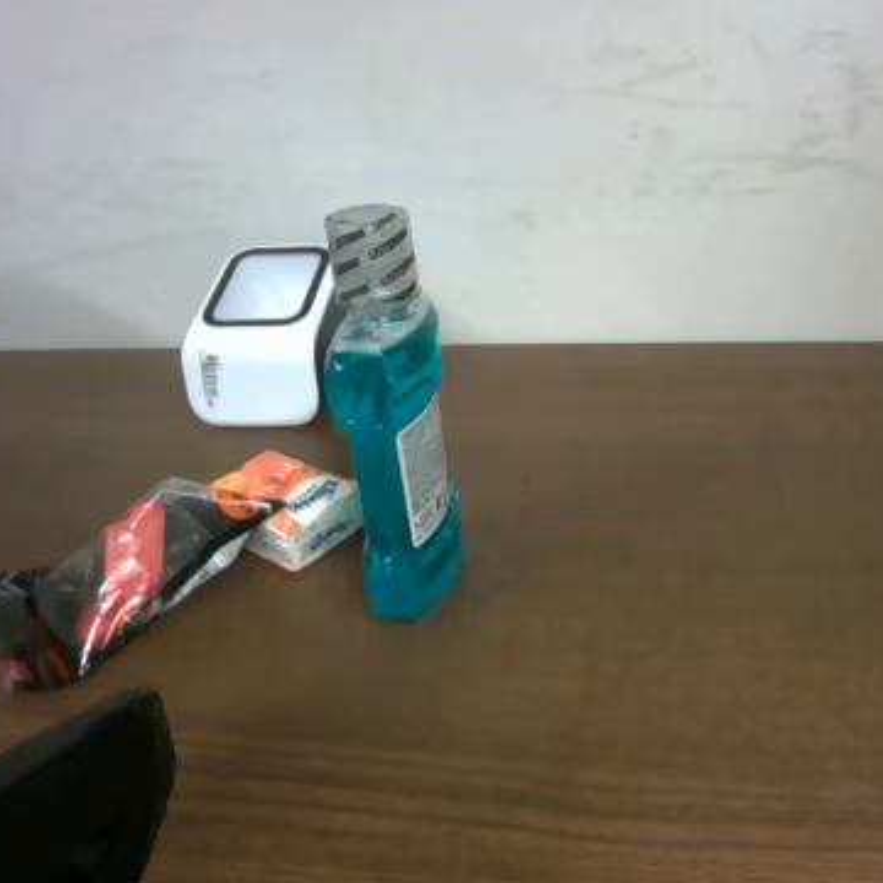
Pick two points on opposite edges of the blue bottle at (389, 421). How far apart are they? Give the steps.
True span ≈ 17.6 cm
Edges: (363, 208), (413, 619)
Span in pixels = √((413 - 363)² + (619 - 208)²) = 414 px
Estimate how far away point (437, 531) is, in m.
0.351
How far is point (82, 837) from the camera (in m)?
0.079
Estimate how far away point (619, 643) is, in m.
0.341
